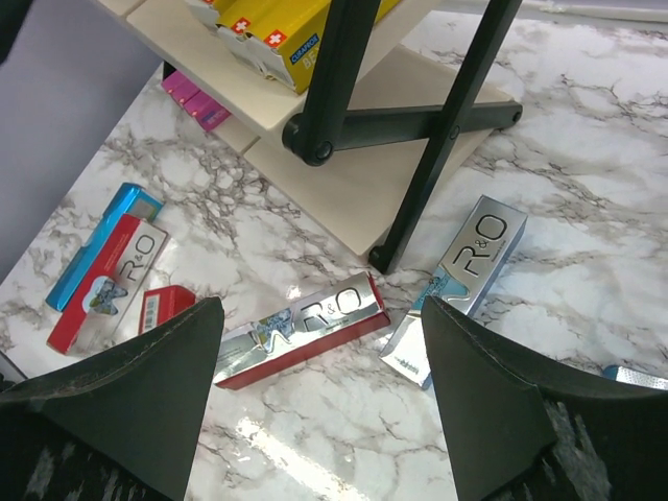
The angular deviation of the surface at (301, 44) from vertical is 1 deg.
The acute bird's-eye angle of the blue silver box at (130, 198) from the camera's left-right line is 58 deg.
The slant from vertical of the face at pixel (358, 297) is 88 deg.
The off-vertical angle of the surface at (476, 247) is 90 deg.
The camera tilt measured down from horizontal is 60 deg.
